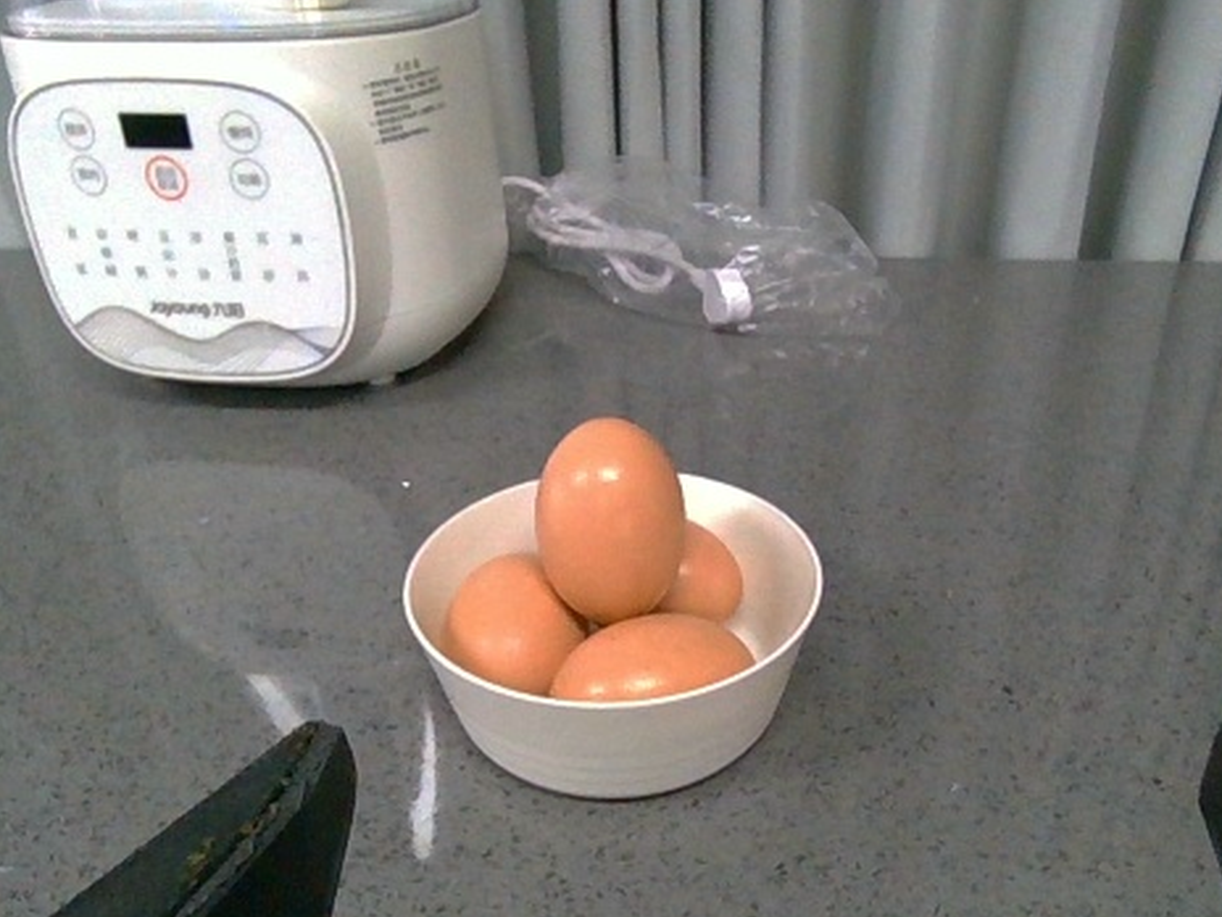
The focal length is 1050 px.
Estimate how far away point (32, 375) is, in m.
0.561
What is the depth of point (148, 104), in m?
0.429
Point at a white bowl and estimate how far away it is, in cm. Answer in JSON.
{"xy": [570, 747], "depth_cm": 27.2}
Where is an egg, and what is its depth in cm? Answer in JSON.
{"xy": [609, 491], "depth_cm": 28.8}
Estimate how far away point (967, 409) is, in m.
0.514
